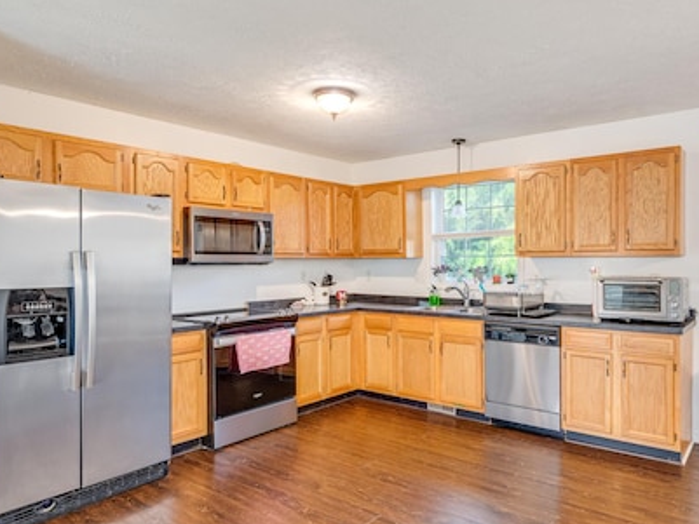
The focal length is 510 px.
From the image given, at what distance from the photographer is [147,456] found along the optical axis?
3189mm

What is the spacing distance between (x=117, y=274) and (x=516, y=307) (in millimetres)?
2827

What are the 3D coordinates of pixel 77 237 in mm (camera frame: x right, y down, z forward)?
(-1444, -128, 2885)

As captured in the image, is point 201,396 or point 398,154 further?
point 398,154

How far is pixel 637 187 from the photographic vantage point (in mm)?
3559

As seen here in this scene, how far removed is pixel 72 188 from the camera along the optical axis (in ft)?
9.47

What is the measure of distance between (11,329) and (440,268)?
11.5ft

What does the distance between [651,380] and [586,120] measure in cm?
201

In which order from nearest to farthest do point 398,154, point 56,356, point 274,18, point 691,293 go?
point 274,18 < point 56,356 < point 691,293 < point 398,154

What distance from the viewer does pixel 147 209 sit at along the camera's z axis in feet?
10.5

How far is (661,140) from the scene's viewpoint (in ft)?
11.9

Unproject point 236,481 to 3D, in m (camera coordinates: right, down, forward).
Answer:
(-0.68, 1.35, 3.17)

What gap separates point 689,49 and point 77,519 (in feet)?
13.3

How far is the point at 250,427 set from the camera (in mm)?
3896

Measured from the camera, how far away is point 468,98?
3.37m

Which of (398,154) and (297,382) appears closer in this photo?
(297,382)

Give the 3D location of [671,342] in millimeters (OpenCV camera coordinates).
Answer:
(2098, 522, 3117)

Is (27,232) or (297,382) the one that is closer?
(27,232)

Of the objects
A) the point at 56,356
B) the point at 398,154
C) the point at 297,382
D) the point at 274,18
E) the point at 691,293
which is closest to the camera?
the point at 274,18

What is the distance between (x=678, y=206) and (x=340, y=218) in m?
3.01

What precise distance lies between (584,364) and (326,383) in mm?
2207

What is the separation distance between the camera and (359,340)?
4882 millimetres

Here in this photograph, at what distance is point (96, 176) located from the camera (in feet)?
11.7
